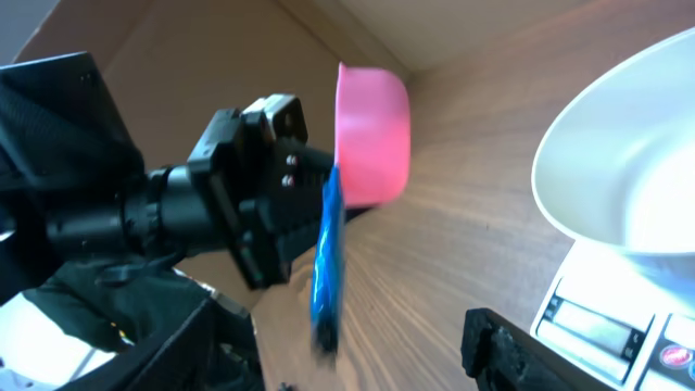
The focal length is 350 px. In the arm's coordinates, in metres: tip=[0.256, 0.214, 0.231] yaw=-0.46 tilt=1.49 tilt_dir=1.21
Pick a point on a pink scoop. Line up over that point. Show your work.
Pink scoop: pixel (373, 108)
Spot straight below the gripper: (343, 324)
Offset right in the image ≈ 0.029 m
Offset up in the image ≈ 0.099 m
Image right, in the arm's axes = (cos(yaw), sin(yaw)) = (cos(-0.46), sin(-0.46)) = (0.896, -0.444)
Image up, in the arm's axes = (-sin(yaw), cos(yaw)) = (0.444, 0.896)
Move = offset right * image right + offset up * image up = 0.029 * (0.896, -0.444) + 0.099 * (0.444, 0.896) = (0.070, 0.076) m
Target = tip + move = (0.256, 0.214) + (0.070, 0.076) = (0.326, 0.290) m
Distance to move = sqrt(0.070^2 + 0.076^2) = 0.103 m
Lined up already (within 0.02 m)? 0.103 >= 0.02, so no
